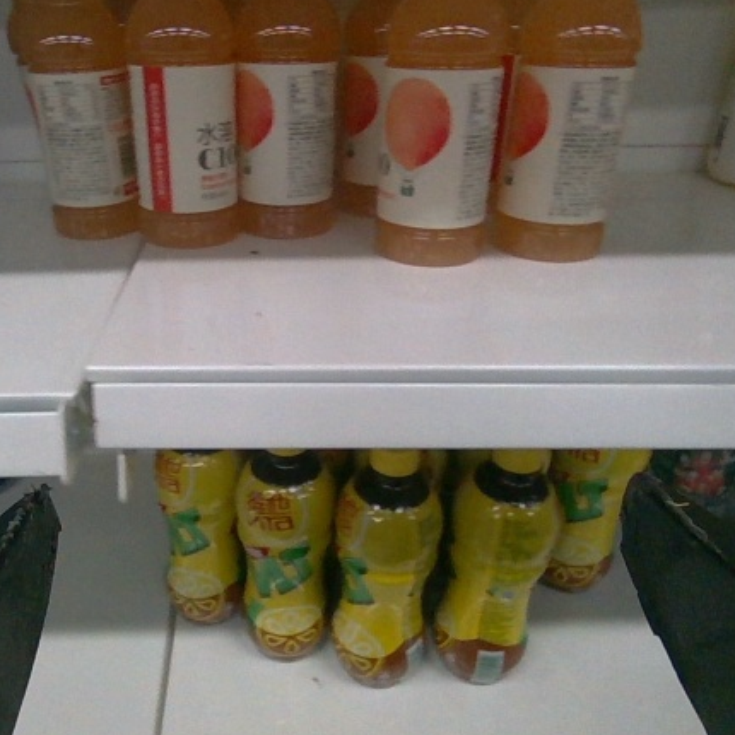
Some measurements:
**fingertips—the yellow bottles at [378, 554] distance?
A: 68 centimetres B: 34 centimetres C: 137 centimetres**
B

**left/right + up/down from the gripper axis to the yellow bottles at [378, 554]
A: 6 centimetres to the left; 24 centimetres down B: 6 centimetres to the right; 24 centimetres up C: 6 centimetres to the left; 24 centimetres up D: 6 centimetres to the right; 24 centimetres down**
D

